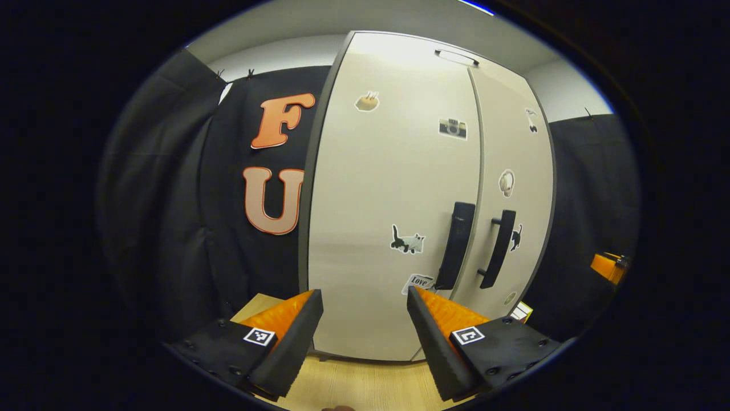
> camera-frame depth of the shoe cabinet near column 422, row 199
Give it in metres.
about 0.310 metres
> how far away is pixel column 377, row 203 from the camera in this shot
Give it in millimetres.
about 309 millimetres
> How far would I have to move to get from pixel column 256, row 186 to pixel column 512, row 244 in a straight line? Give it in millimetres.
about 932 millimetres
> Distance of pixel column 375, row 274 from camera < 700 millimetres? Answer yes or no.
yes
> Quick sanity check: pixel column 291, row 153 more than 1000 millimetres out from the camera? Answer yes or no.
no
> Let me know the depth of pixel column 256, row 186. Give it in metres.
about 0.704 metres
